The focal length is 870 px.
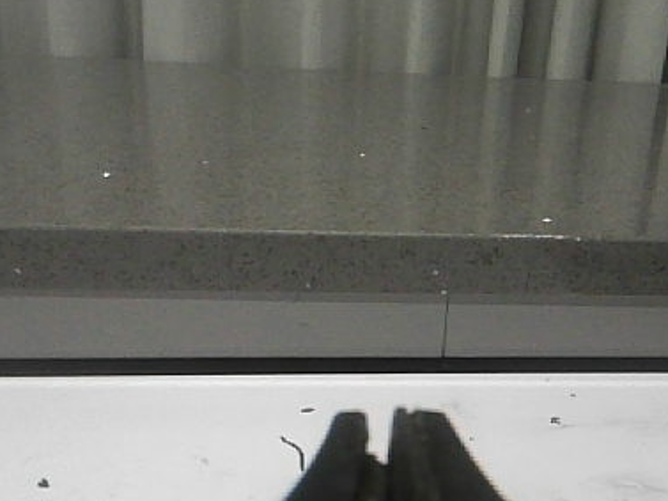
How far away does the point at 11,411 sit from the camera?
19.77 inches

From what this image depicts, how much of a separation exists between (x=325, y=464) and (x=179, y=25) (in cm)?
100.9

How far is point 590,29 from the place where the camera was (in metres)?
1.05

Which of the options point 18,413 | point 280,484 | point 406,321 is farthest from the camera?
point 406,321

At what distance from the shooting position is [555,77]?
109.1 cm

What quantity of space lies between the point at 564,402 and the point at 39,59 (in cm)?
79.5

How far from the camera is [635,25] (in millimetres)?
1065

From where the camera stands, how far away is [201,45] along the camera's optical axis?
1069mm

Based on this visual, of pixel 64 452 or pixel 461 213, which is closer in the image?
pixel 64 452

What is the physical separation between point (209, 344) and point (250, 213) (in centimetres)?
8.6

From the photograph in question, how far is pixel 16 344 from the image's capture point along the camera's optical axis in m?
0.54

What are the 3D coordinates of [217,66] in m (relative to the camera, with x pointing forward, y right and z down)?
(1.067, -0.140, -0.221)

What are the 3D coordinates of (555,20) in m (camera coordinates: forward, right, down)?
(1.046, 0.268, -0.278)

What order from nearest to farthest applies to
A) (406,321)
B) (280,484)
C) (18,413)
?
(280,484), (18,413), (406,321)

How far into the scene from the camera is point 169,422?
495mm

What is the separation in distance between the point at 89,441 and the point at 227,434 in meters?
0.07

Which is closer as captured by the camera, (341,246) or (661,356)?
(341,246)

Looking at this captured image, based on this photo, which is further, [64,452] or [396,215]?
[396,215]

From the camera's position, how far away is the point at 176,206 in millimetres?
554

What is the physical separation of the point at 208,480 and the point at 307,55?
733 millimetres

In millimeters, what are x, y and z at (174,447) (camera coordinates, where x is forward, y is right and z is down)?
(470, -85, 105)

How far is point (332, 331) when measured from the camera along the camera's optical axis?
1.804 ft

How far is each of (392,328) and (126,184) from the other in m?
0.20
